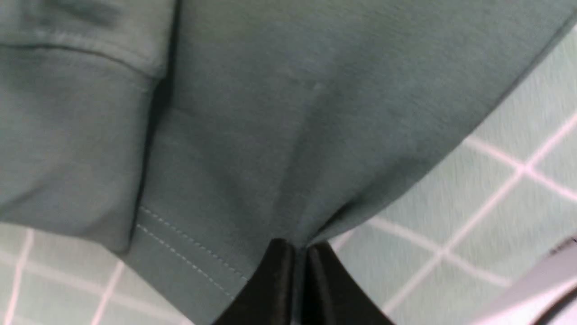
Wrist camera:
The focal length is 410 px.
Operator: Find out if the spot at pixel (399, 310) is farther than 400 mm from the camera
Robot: Nope
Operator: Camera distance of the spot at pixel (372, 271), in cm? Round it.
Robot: That's 18 cm.
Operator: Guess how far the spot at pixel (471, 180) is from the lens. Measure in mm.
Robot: About 165 mm.
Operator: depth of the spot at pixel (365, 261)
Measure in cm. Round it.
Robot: Estimated at 18 cm.
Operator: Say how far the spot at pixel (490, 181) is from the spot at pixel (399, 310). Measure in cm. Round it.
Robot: About 7 cm apart.
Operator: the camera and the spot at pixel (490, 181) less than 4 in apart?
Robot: Nope
